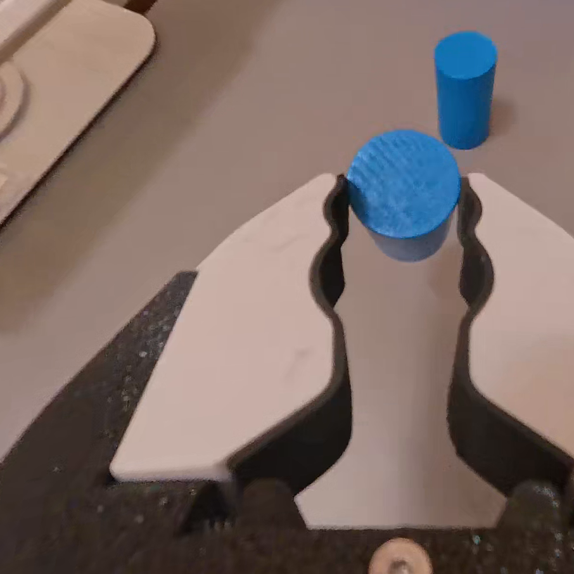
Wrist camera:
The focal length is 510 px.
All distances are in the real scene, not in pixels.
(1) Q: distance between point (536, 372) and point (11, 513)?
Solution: They're about 6.6 centimetres apart.
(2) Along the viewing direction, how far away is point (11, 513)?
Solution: Its depth is about 7.0 centimetres.
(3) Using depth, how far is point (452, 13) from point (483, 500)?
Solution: approx 28.0 centimetres
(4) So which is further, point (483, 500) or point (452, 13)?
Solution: Point (452, 13) is further.
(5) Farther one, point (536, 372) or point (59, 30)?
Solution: My answer is point (59, 30).
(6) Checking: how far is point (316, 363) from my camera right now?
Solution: The camera is 7.8 centimetres from point (316, 363).
